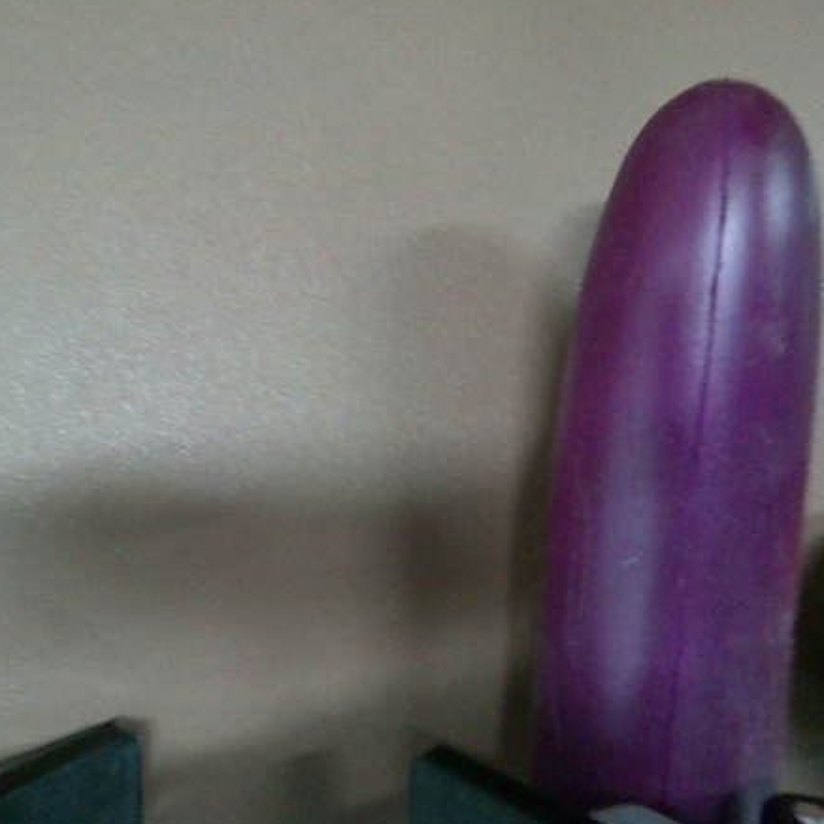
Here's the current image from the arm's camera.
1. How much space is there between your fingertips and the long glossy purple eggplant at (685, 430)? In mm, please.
approx 104mm
